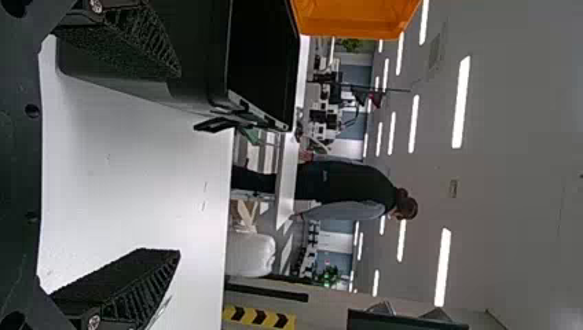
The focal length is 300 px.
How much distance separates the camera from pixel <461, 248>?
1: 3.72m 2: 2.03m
1
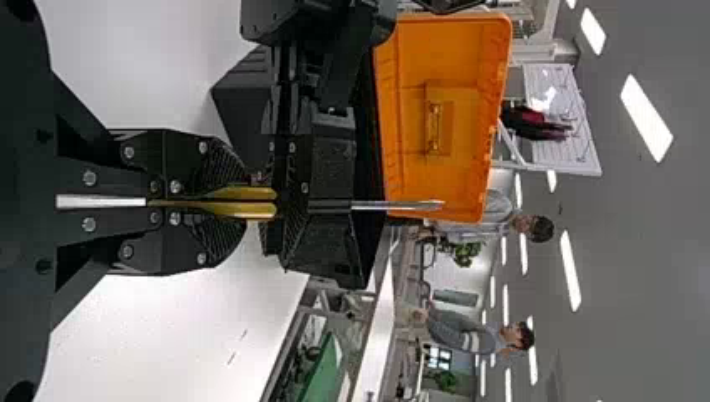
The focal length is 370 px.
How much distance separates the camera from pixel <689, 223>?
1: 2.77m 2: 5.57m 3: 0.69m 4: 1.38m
1
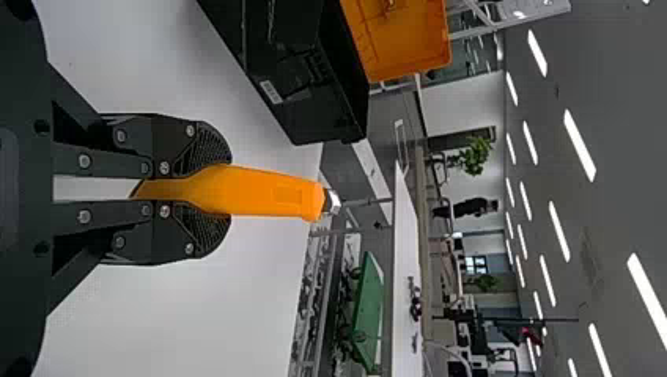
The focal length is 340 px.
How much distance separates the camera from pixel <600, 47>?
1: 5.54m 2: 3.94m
2
